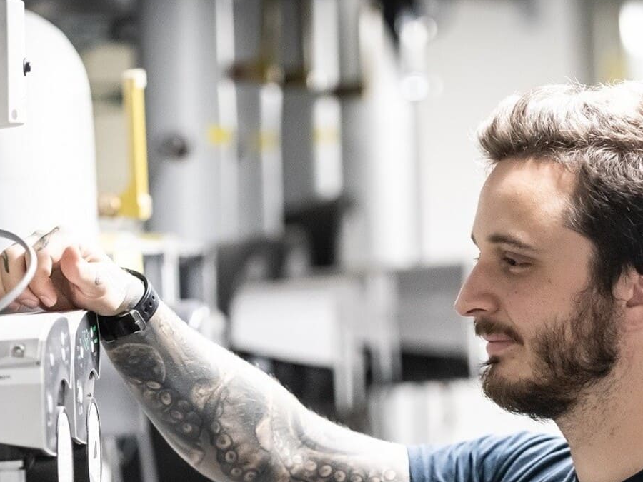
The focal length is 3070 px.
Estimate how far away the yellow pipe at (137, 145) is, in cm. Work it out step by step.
Opposite edges: (135, 68), (135, 219)
Real size ≈ 14.0 cm
Size in the image = 219 - 68 = 151 px
Distance = focal length * real size / size in the image = 3070 * 14.0 / 151 = 284.6 cm
